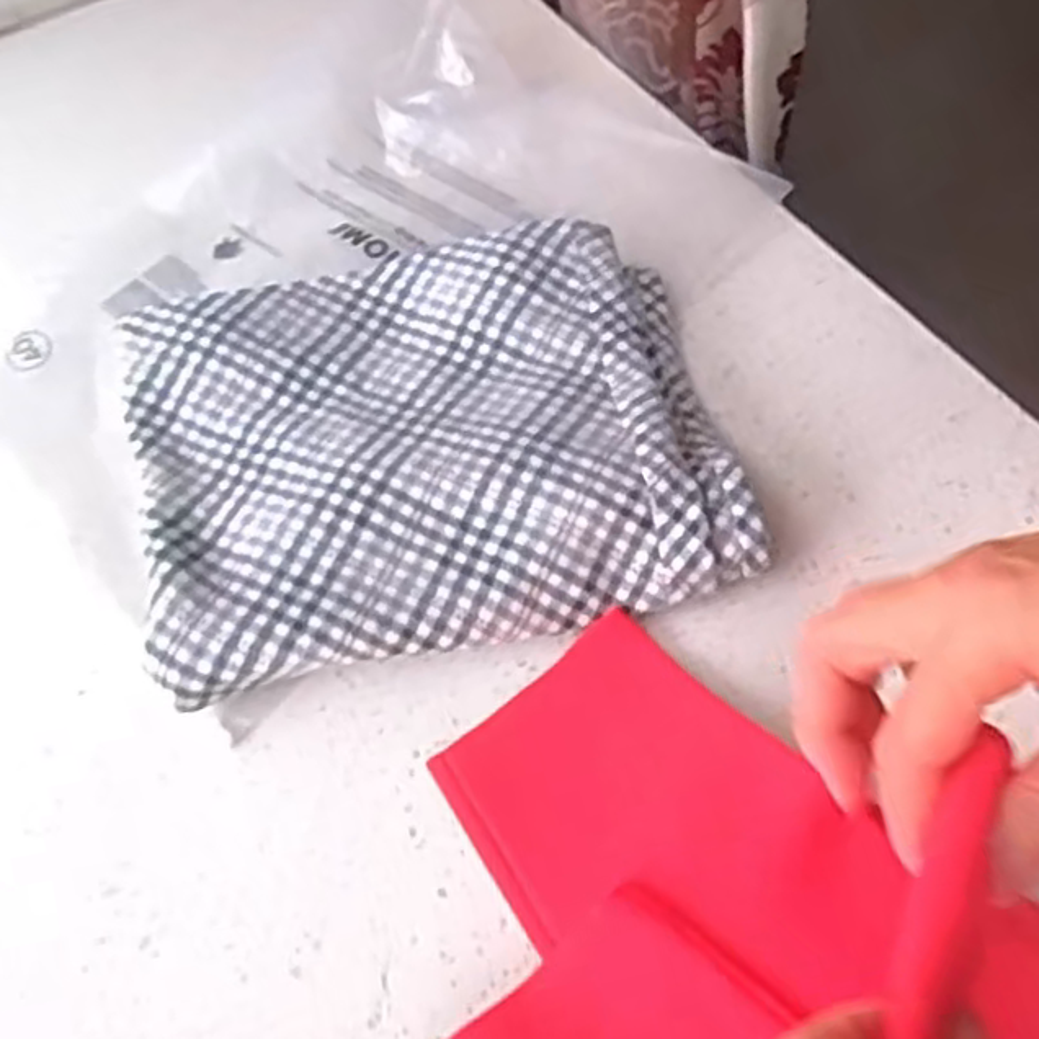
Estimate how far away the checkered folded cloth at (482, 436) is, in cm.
48.6
